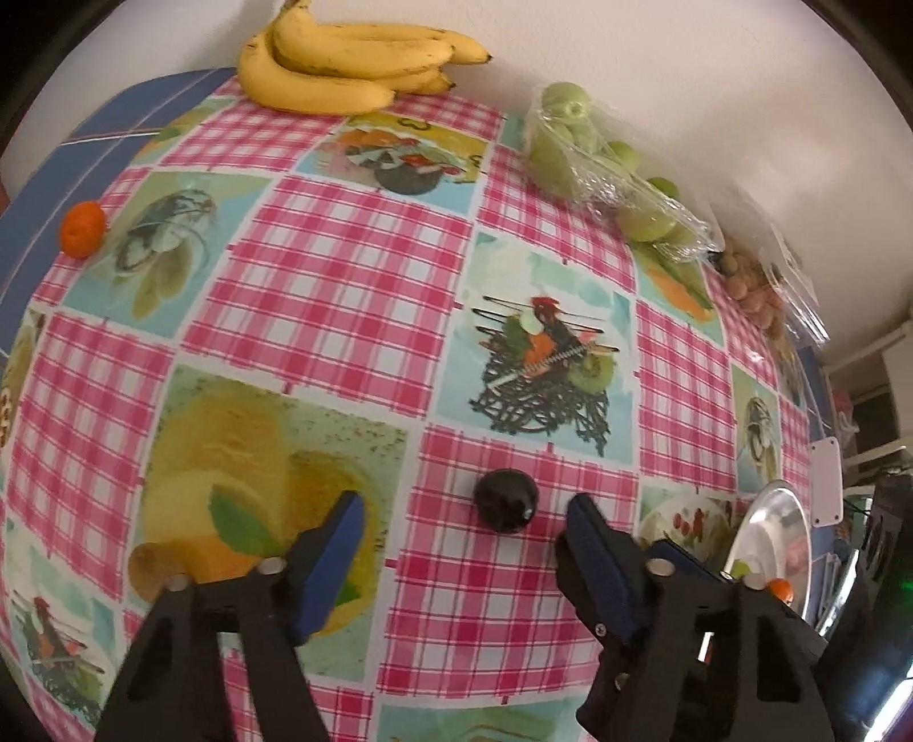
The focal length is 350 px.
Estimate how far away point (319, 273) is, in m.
0.153
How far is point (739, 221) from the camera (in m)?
0.289
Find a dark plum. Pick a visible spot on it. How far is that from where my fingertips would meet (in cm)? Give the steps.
Where the fingertips would meet: pixel (461, 493), depth ≈ 13.1 cm
Dark plum: pixel (507, 501), depth ≈ 13.1 cm
Forward = object depth − fingertip depth = 13.1 − 13.1 = 0.0 cm
Right of the fingertips ≈ 1.7 cm
Down from the fingertips ≈ 0.4 cm
Total distance = √(forward² + right² + down²) = √(0.0² + 1.7² + 0.4²) = 1.7 cm
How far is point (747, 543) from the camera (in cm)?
19.7
